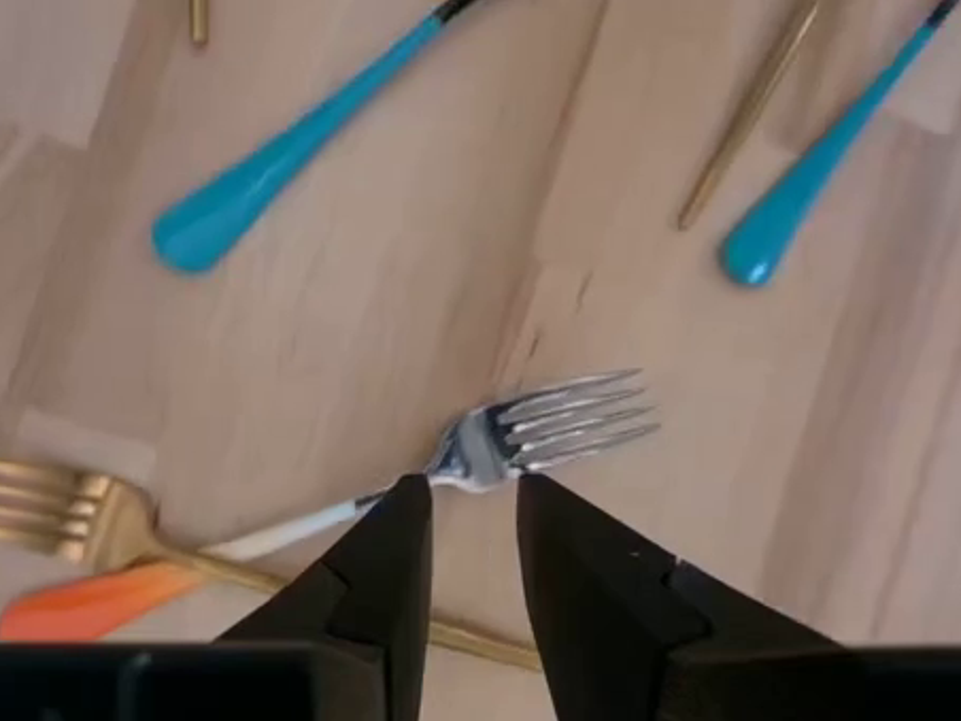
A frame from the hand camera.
Q: Measuring sideways from the gold fork located at (71, 513), which edge of the frame, right or left, could a ruler reach in the shortest distance? Answer in JSON.
A: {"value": "left"}
Q: If the photo were mistakenly rotated 180 degrees and then flipped left-to-right, which side of centre would the blue handle located at (207, 220) be on, left or right? Answer in JSON.
A: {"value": "left"}
Q: From the camera's perspective, should a hand pushing the blue handle located at (207, 220) sideways away from the gripper start on its right or left side? Answer in JSON.
A: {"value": "right"}
Q: Rotate the picture 90 degrees clockwise. Does the silver-tined fork located at (577, 417) end up below or above the gold fork located at (71, 513)? Answer in JSON.
A: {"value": "below"}
